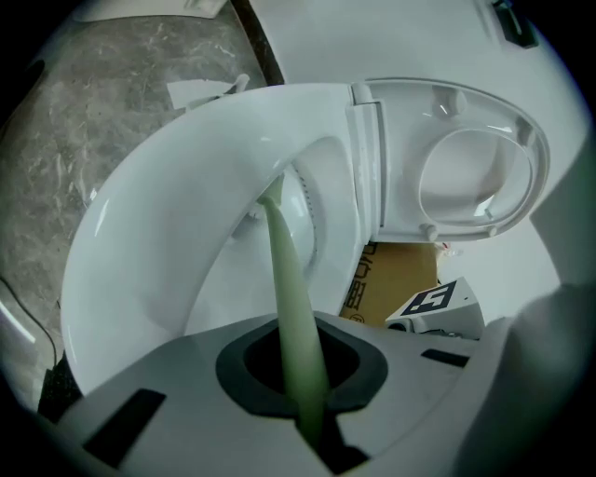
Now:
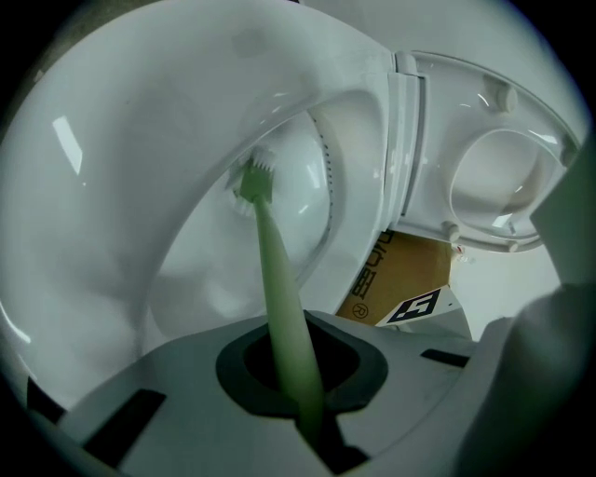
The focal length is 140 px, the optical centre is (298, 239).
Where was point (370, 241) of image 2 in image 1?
[354, 256]
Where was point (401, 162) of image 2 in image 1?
[369, 181]
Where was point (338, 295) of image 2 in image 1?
[332, 310]
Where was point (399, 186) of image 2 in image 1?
[372, 202]
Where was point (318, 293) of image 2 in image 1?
[313, 310]
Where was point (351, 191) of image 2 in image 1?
[330, 214]
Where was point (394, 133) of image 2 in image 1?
[357, 160]
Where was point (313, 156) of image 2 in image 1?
[293, 189]
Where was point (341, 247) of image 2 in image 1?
[328, 265]
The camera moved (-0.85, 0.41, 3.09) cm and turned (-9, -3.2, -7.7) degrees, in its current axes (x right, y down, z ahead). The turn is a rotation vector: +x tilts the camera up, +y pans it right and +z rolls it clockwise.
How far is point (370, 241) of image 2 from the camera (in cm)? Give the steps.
In image 1: (354, 256)
Lens distortion: small
With the camera's turn undone = (354, 256) rotated by (9, 3.2, 7.7) degrees = (361, 242)
Disparity in x = 361 − 370 = -9 px, too small to triangulate
Depth by eye ≈ 28.8 cm
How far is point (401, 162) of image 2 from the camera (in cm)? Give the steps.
In image 1: (369, 181)
Lens distortion: too large to triangulate
Depth by eye ≈ 21.0 cm
